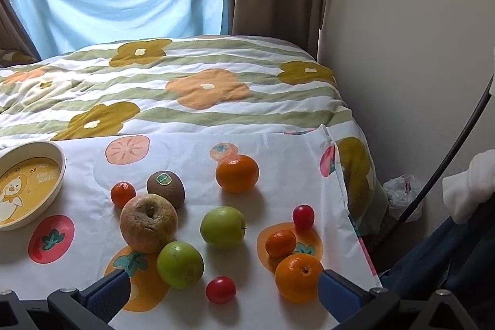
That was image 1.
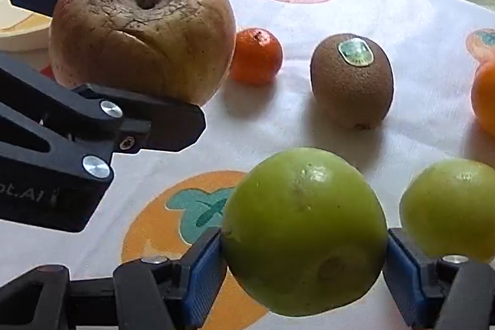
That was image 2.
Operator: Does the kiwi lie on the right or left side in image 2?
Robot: right
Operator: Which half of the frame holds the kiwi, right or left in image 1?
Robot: left
